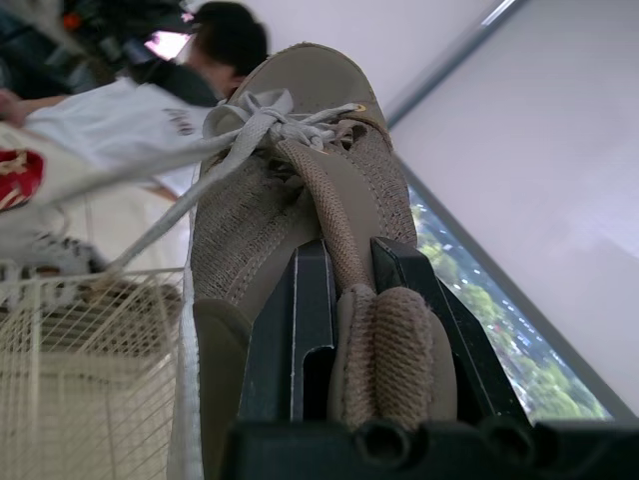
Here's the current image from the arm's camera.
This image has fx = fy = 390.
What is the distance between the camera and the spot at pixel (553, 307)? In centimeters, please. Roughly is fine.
79
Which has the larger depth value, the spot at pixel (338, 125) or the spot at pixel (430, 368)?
spot at pixel (338, 125)
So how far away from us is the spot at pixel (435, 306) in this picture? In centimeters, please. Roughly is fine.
7
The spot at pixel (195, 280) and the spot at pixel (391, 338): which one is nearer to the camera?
spot at pixel (391, 338)
